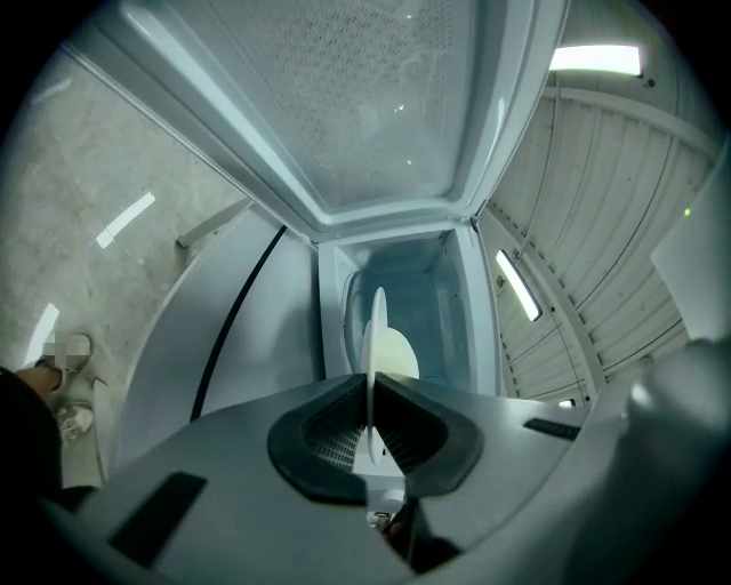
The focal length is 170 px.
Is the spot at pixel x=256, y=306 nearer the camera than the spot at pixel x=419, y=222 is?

yes

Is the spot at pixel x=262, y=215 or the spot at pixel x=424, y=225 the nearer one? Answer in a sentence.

Comparing how far the spot at pixel x=262, y=215 and the spot at pixel x=424, y=225 are from the camera, the nearer is the spot at pixel x=262, y=215.

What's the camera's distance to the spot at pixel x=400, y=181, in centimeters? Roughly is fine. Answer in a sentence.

The spot at pixel x=400, y=181 lies at roughly 15cm from the camera.

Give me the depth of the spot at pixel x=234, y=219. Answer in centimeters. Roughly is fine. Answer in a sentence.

From the viewpoint of this photo, the spot at pixel x=234, y=219 is 14cm away.

